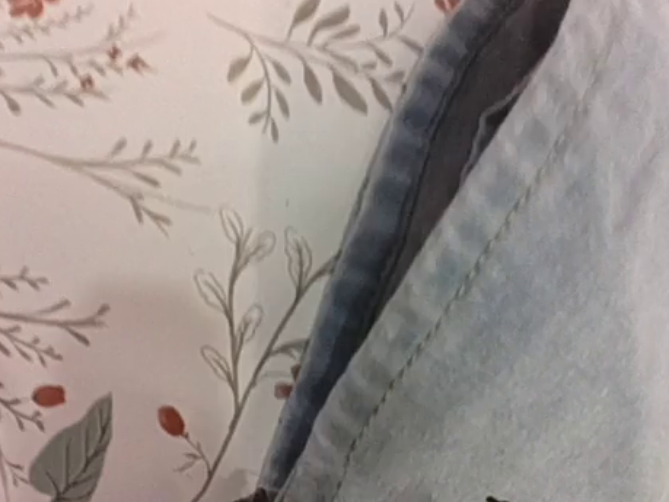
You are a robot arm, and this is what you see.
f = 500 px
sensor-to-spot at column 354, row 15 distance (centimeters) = 13
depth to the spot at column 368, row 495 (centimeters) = 12
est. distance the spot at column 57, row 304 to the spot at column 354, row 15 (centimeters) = 11
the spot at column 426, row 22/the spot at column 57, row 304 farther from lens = spot at column 426, row 22
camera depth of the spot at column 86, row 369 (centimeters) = 11
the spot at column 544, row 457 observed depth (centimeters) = 14
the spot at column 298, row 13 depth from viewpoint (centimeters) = 13
